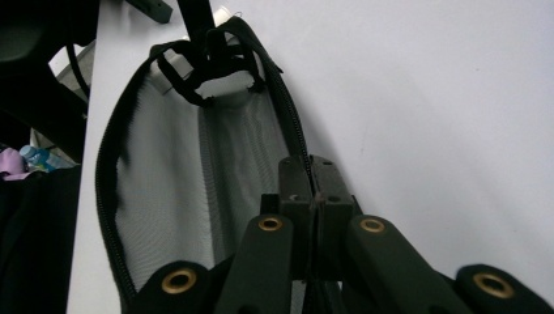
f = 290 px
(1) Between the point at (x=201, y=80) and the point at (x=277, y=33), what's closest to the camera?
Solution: point at (x=201, y=80)
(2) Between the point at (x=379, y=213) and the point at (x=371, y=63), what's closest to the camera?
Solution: point at (x=379, y=213)
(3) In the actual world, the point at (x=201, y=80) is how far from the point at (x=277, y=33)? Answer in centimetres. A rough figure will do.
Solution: 9
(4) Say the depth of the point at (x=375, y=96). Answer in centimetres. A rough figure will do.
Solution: 20
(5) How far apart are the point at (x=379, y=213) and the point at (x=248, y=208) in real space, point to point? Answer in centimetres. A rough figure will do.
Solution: 8
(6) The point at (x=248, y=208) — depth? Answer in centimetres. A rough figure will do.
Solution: 18
